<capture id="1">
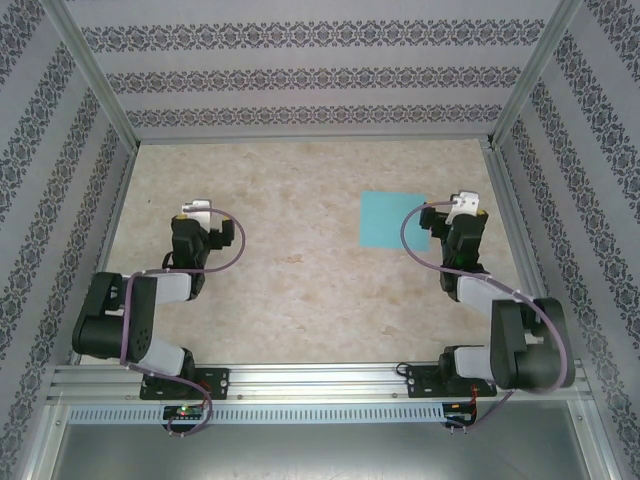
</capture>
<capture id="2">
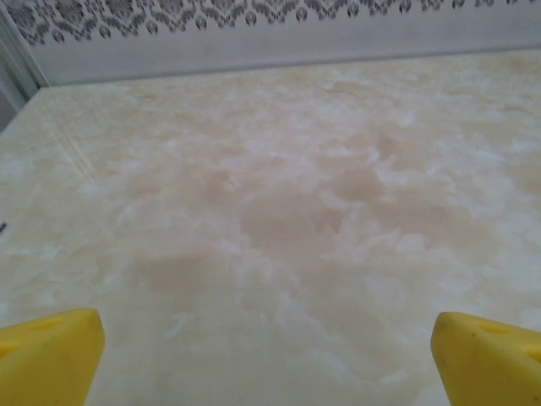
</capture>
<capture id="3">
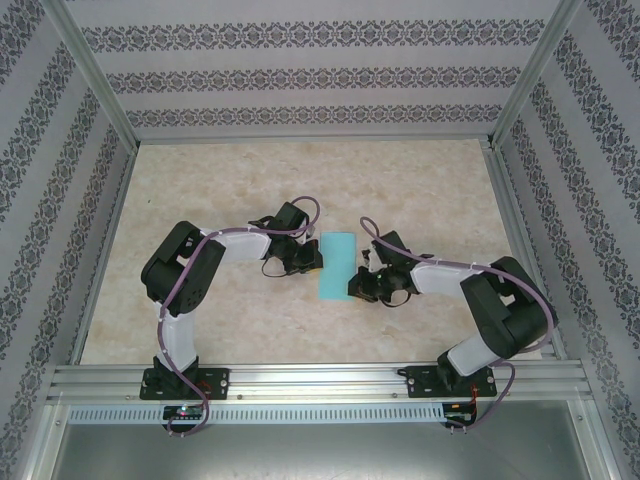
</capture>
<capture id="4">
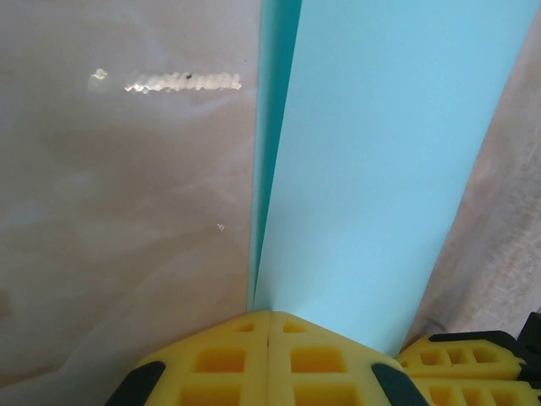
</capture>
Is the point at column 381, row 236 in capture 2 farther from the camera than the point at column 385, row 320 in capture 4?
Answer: yes
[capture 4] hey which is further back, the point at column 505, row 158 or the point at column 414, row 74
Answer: the point at column 505, row 158
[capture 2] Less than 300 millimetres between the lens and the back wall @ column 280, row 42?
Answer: no
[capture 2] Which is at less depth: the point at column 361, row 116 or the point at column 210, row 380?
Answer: the point at column 210, row 380
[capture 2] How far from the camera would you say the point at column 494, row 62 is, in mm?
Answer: ~360 millimetres
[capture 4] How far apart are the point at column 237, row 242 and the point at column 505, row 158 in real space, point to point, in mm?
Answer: ~152 millimetres
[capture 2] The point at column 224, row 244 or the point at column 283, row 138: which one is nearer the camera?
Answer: the point at column 224, row 244
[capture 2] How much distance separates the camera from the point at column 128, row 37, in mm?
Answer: ~398 millimetres
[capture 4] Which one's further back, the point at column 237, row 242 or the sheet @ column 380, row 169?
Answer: the sheet @ column 380, row 169
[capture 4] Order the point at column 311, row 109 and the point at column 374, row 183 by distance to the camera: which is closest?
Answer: the point at column 311, row 109
